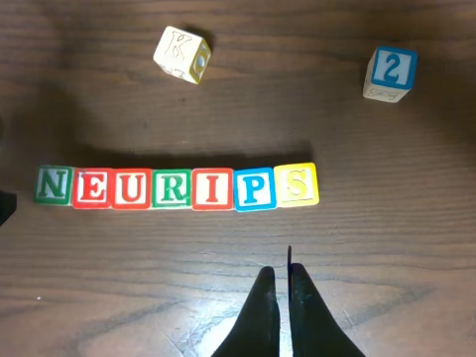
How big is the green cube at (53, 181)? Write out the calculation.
Physical span ≈ 2.9 cm
Endpoints: (52, 205), (55, 166)
Span in the image = √((55 − 52)² + (205 − 166)²) = 39 px
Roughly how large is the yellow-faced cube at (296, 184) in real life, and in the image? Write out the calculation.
Physical span ≈ 3.0 cm
Endpoints: (275, 187), (317, 183)
Span in the image = √((317 − 275)² + (187 − 183)²) = 42 px
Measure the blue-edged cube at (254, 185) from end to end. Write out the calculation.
Physical span ≈ 3.0 cm
Endpoints: (253, 168), (256, 210)
Span in the image = √((256 − 253)² + (210 − 168)²) = 42 px
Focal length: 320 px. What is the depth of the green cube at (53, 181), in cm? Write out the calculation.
Depth = focal length × physical span / span in the image = 320 × 2.9 / 39 = 23.8 cm
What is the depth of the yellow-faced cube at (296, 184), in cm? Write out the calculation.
Depth = focal length × physical span / span in the image = 320 × 3.0 / 42 = 22.9 cm
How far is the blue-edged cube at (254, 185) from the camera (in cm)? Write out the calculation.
Depth = focal length × physical span / span in the image = 320 × 3.0 / 42 = 22.9 cm
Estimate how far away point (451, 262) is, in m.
0.248
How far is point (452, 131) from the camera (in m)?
0.256
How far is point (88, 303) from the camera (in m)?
0.261
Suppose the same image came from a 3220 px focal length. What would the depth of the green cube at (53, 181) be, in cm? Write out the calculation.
Depth = focal length × physical span / span in the image = 3220 × 2.9 / 39 = 239.4 cm
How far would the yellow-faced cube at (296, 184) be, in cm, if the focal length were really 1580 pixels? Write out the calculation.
Depth = focal length × physical span / span in the image = 1580 × 3.0 / 42 = 112.9 cm
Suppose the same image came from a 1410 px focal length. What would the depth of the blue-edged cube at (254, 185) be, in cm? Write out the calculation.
Depth = focal length × physical span / span in the image = 1410 × 3.0 / 42 = 100.7 cm
